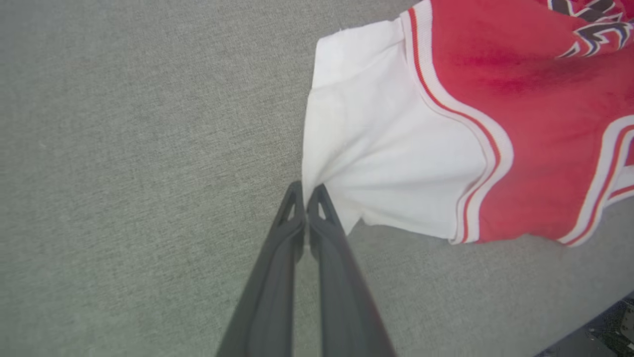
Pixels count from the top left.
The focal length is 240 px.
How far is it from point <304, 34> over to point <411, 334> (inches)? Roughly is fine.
8 in.
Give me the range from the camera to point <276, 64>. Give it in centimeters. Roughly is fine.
17 cm.
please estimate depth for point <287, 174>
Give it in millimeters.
152 mm.
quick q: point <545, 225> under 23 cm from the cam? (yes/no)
Yes.
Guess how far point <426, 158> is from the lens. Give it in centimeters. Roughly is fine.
14 cm.
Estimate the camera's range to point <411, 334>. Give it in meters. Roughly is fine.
0.14 m.
